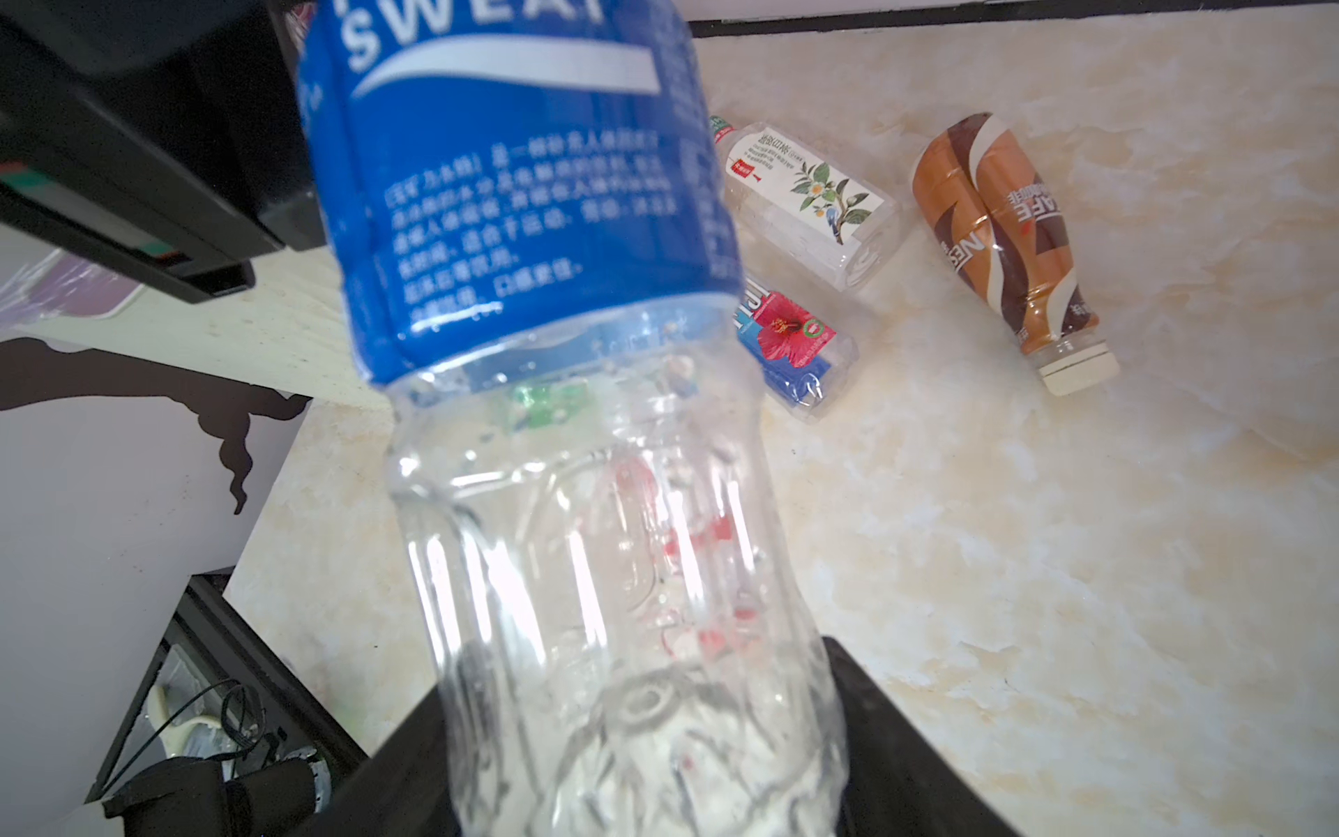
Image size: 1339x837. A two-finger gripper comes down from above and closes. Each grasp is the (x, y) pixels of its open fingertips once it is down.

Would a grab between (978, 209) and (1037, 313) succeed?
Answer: No

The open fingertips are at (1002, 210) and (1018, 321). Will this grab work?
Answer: No

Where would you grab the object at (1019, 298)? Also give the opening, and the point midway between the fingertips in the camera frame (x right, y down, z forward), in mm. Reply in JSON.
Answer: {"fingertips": [[949, 291], [1075, 234]], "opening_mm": 72, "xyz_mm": [224, -77, 290]}

